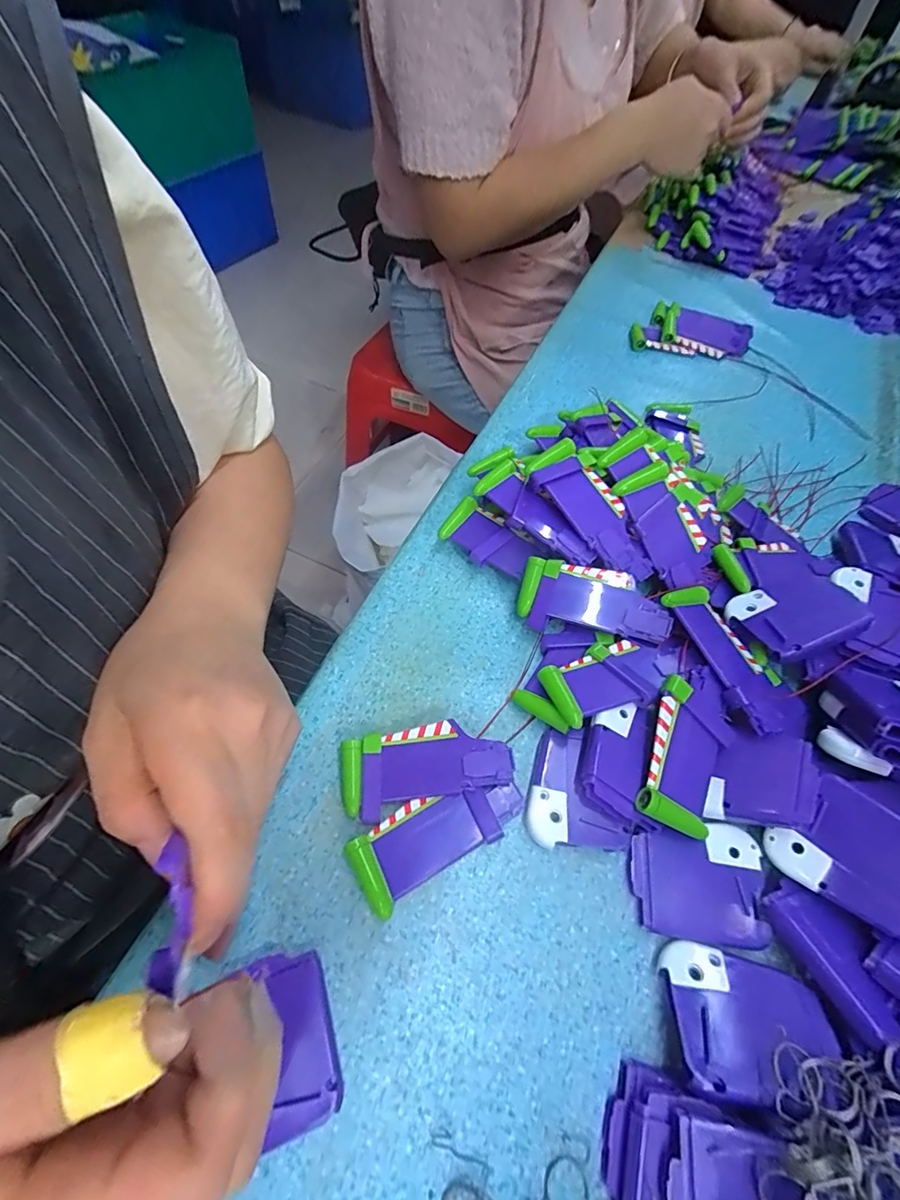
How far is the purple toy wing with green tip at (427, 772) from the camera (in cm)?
26.0
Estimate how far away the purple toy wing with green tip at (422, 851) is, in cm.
24.7
